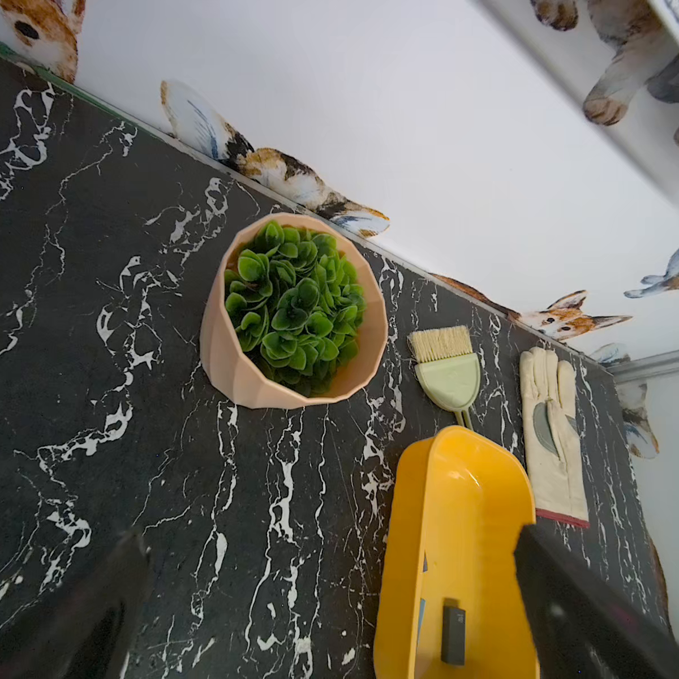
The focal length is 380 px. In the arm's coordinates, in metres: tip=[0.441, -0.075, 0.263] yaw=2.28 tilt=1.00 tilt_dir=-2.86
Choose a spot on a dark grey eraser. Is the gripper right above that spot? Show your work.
Dark grey eraser: at (454, 628)
Going straight down, the gripper lands at: (156, 521)
Offset right in the picture ≈ 0.289 m
Offset up in the picture ≈ -0.096 m
Picture right, in the arm's axes = (cos(yaw), sin(yaw)) = (cos(2.28), sin(2.28)) = (-0.651, 0.759)
Picture up, in the arm's axes = (-sin(yaw), cos(yaw)) = (-0.759, -0.651)
Move = offset right · picture right + offset up · picture up = 0.289 · (-0.651, 0.759) + (-0.096) · (-0.759, -0.651) = (-0.115, 0.282) m
New position = tip + move = (0.441, -0.075) + (-0.115, 0.282) = (0.326, 0.207) m
Length of the move = √((-0.115)² + 0.282²) = 0.305 m
Lined up (within 0.02 m)? 0.305 ≥ 0.02, so no
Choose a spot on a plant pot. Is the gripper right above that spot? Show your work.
Plant pot: at (235, 375)
Going straight down, the gripper lands at: (156, 521)
Offset right in the picture ≈ 0.020 m
Offset up in the picture ≈ 0.087 m
Picture right, in the arm's axes = (cos(yaw), sin(yaw)) = (cos(2.28), sin(2.28)) = (-0.651, 0.759)
Picture up, in the arm's axes = (-sin(yaw), cos(yaw)) = (-0.759, -0.651)
Move = offset right · picture right + offset up · picture up = 0.020 · (-0.651, 0.759) + 0.087 · (-0.759, -0.651) = (-0.079, -0.041) m
New position = tip + move = (0.441, -0.075) + (-0.079, -0.041) = (0.362, -0.116) m
Length of the move = √((-0.079)² + (-0.041)²) = 0.089 m
Lined up (within 0.02 m)? 0.089 ≥ 0.02, so no
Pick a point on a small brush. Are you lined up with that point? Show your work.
Small brush: at (446, 369)
Going straight down, the gripper lands at: (156, 521)
Offset right in the picture ≈ 0.322 m
Offset up in the picture ≈ 0.163 m
Picture right, in the arm's axes = (cos(yaw), sin(yaw)) = (cos(2.28), sin(2.28)) = (-0.651, 0.759)
Picture up, in the arm's axes = (-sin(yaw), cos(yaw)) = (-0.759, -0.651)
Move = offset right · picture right + offset up · picture up = 0.322 · (-0.651, 0.759) + 0.163 · (-0.759, -0.651) = (-0.333, 0.138) m
New position = tip + move = (0.441, -0.075) + (-0.333, 0.138) = (0.108, 0.063) m
Length of the move = √((-0.333)² + 0.138²) = 0.360 m
Lined up (within 0.02 m)? 0.360 ≥ 0.02, so no
